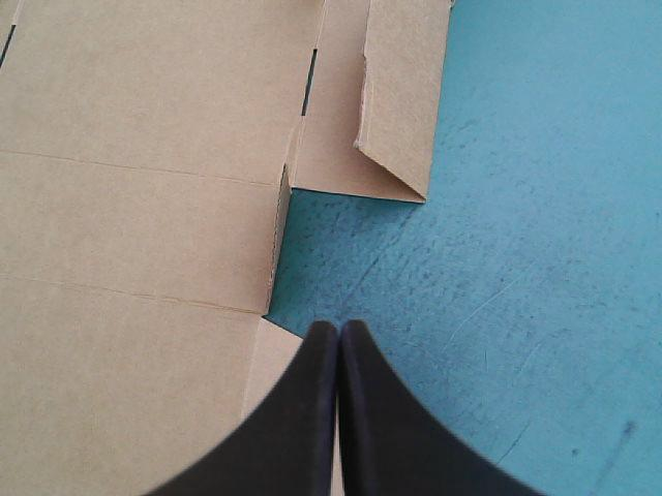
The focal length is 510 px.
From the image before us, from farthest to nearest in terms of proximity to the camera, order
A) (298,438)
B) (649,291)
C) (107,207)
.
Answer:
(107,207) → (649,291) → (298,438)

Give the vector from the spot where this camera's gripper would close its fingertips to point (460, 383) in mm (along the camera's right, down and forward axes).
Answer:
(87, 76, 223)

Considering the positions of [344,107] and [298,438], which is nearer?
[298,438]

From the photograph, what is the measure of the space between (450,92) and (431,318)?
17.6cm

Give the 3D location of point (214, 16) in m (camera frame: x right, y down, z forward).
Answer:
(-0.099, -0.178, 0.440)

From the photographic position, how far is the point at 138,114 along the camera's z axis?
422 mm

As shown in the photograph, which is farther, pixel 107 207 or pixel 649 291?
pixel 107 207

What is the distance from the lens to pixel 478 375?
0.346 m

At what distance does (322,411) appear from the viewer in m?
0.081

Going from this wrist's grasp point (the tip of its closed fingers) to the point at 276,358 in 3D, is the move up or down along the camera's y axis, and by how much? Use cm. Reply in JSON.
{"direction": "down", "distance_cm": 6.2}

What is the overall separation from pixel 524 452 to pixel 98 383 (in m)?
0.293

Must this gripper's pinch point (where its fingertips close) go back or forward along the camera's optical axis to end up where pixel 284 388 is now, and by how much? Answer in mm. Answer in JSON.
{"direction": "back", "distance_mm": 34}

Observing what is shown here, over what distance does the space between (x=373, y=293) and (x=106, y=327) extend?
19.7 cm

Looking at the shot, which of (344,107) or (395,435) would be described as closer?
(395,435)

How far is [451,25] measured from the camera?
41.6 cm

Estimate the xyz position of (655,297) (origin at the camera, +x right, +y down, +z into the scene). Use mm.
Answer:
(220, 50, 348)

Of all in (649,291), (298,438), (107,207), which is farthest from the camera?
(107,207)

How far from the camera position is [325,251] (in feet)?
1.239

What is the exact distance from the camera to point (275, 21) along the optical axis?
0.433 metres

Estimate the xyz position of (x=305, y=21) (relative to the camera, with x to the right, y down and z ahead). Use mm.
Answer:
(-20, -170, 430)

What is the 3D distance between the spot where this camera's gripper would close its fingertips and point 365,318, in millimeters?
244

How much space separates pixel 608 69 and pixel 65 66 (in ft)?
1.445

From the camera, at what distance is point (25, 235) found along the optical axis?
0.402 metres

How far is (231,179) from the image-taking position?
1.312ft

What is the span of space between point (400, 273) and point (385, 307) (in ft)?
0.089

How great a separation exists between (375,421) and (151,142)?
1.250ft

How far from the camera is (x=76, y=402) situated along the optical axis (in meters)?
0.364
